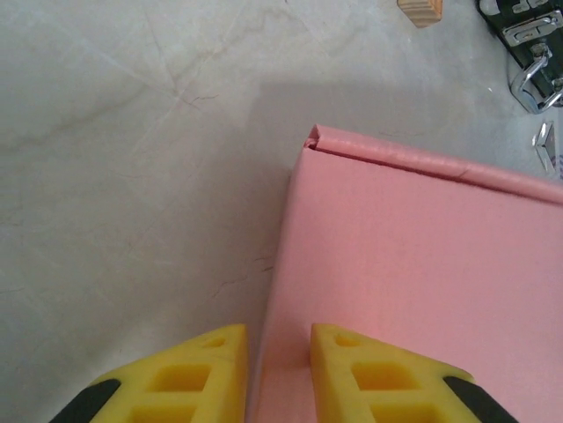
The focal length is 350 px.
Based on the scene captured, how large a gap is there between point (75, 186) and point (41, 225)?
1.2 centimetres

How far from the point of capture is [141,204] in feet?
0.33

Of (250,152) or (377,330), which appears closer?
(377,330)

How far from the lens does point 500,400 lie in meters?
0.11

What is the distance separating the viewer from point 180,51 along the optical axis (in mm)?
111

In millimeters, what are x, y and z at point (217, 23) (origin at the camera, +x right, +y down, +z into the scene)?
(-21, -66, 120)

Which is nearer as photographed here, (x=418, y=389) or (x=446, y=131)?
(x=418, y=389)

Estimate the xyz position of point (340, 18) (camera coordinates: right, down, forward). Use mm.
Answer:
(32, -95, 168)

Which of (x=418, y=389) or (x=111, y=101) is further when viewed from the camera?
(x=111, y=101)

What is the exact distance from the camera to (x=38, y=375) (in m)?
0.08

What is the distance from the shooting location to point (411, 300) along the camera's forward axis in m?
0.10

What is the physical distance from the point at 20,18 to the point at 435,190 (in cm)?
12.4

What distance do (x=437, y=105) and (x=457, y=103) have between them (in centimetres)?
3.8

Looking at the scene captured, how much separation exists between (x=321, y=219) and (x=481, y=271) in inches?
2.23

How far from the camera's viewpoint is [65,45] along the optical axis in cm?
8.9

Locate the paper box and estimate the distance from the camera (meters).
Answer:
(413, 264), 0.106 meters

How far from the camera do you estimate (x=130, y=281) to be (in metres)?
0.10

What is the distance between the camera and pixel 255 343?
0.13 meters
